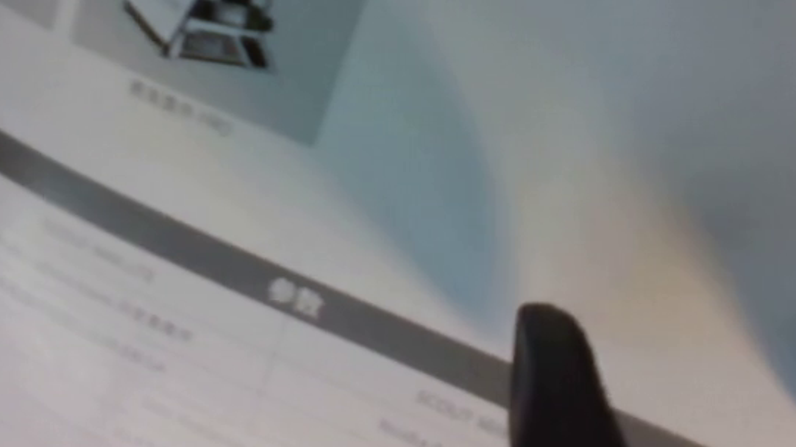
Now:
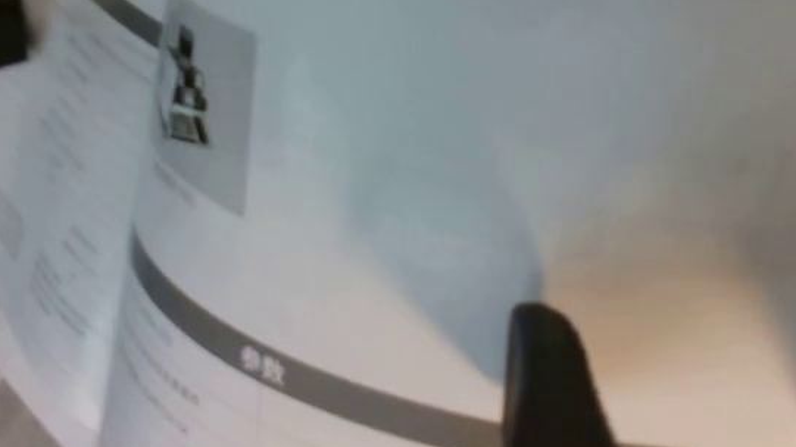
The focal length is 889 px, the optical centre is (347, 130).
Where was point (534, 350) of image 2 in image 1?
on the gripper
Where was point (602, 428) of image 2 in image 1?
on the gripper
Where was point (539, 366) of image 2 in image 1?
on the gripper
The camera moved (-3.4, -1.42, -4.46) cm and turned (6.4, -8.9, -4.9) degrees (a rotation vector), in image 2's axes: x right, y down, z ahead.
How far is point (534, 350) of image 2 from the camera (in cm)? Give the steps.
Same point in image 1: it moves with the camera, so can't triangulate
Depth by eye: about 9.9 cm
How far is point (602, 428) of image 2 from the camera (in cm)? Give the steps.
Same point in image 1: it moves with the camera, so can't triangulate
Depth by eye: about 8.5 cm
